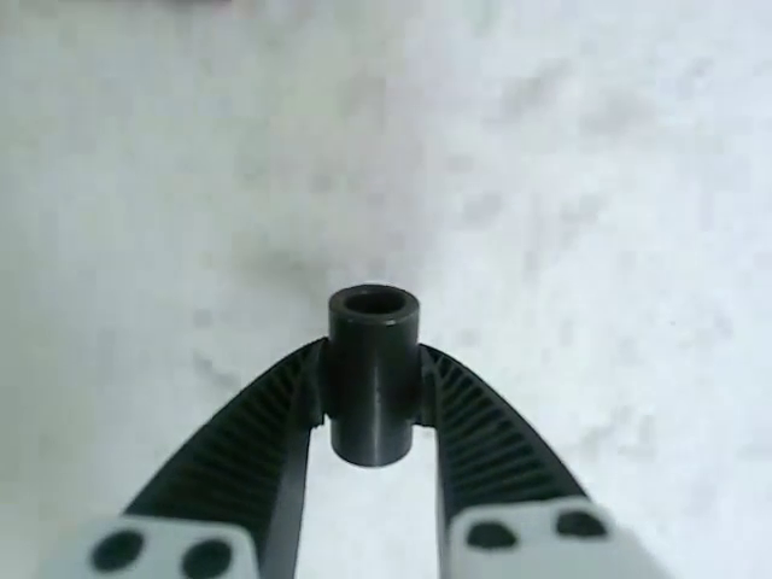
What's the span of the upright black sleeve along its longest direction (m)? 0.043
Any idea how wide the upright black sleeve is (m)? 0.024
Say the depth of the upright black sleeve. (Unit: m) 0.121
